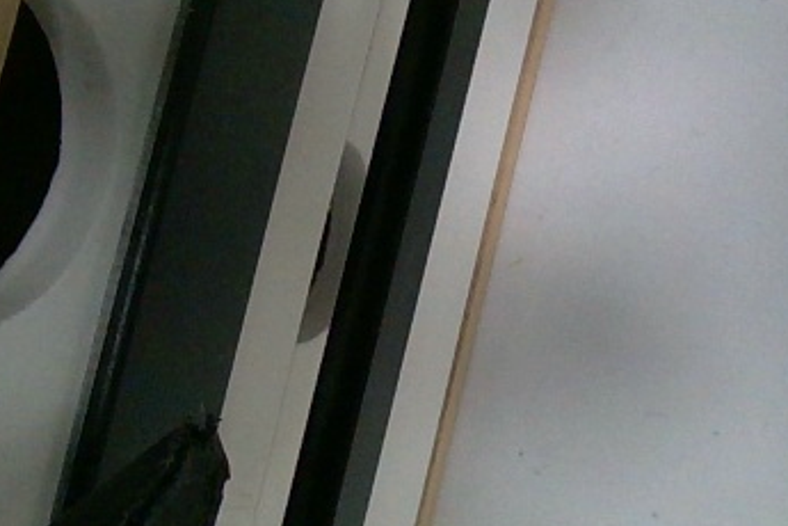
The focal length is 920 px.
Measure the gap from the fingertips to the handle at (167, 348). In centimeters, please.
The gap from the gripper tips to the handle at (167, 348) is around 6.2 cm.

